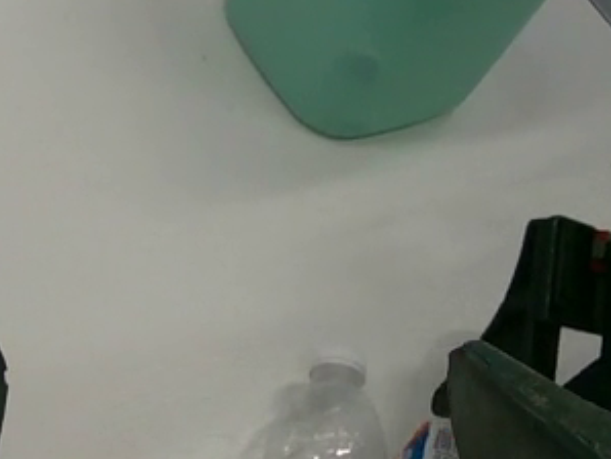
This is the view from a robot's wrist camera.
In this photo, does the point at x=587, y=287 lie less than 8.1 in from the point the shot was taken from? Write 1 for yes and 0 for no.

0

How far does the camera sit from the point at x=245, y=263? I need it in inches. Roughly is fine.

Estimated at 20 in.

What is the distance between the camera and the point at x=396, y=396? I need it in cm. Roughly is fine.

50 cm or so.

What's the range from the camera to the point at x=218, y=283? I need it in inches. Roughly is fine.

20 in, roughly.

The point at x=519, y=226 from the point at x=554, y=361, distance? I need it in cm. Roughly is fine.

It comes to 26 cm.

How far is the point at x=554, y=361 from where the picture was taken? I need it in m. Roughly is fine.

0.38 m or so.

